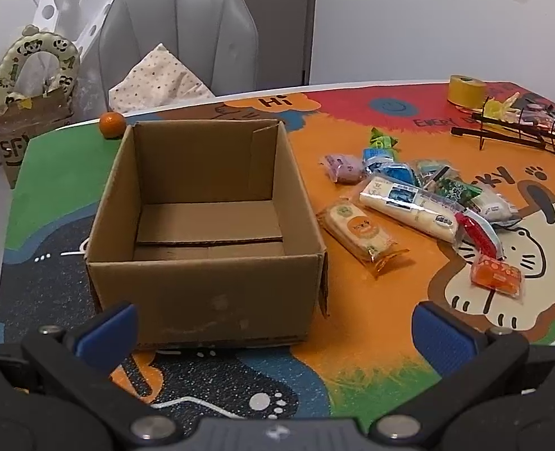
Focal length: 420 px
depth reading for the small orange packet at (x=496, y=274): 36.4cm.
range the small orange packet at (x=496, y=274) to the tangerine at (x=110, y=124): 54.4cm.
depth to the colourful cat mat at (x=364, y=335): 33.5cm.
the point at (x=380, y=304) distance to camera: 36.1cm.
the point at (x=316, y=173)/the grey chair at (x=178, y=37) closer to camera: The point at (x=316, y=173).
est. distance the grey chair at (x=178, y=37) to the colourful cat mat at (x=364, y=335): 110.4cm.
distant one of the orange-label biscuit pack at (x=362, y=232), the tangerine at (x=110, y=124): The tangerine.
est. distance the point at (x=380, y=304) to the orange-label biscuit pack at (x=362, y=232): 7.8cm.
